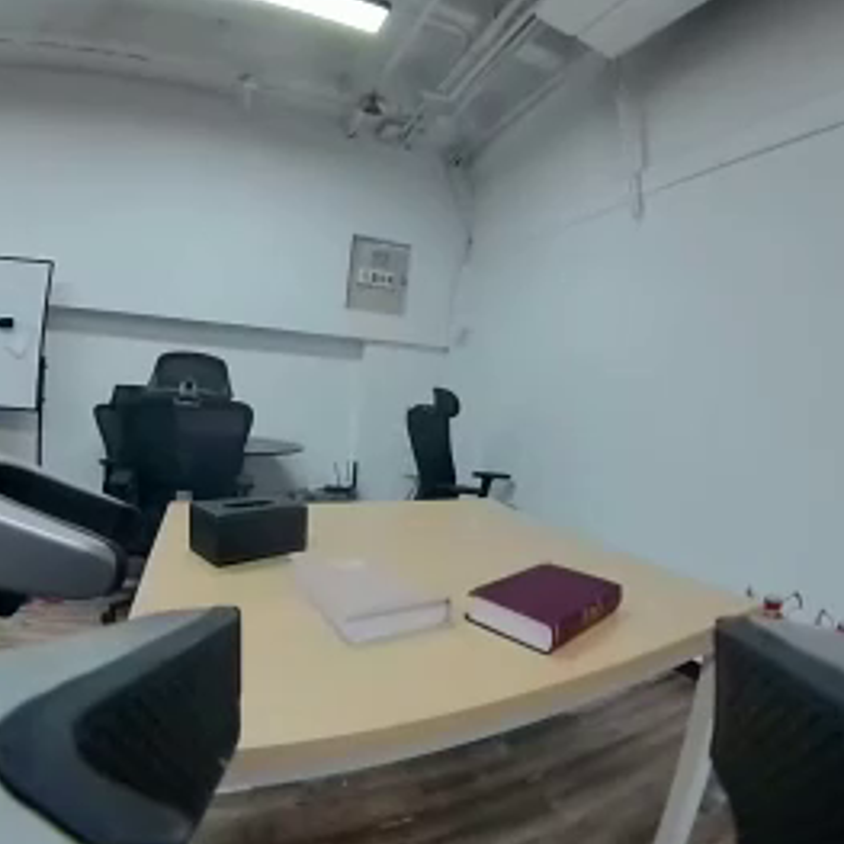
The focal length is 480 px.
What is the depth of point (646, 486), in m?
2.02
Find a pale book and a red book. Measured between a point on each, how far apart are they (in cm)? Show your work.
Pale book: at (377, 598), depth ~ 64.8 cm
Red book: at (540, 608), depth ~ 64.3 cm
Gap across the image ~ 23.3 cm
Depth gap = 64.8 - 64.3 = 0.5 cm
Total distance = sqrt(gap across the image**2 + depth gap**2) = sqrt(23.3**2 + 0.5**2) = 23.3 cm
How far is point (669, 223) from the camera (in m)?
2.01
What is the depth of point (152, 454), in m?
1.62
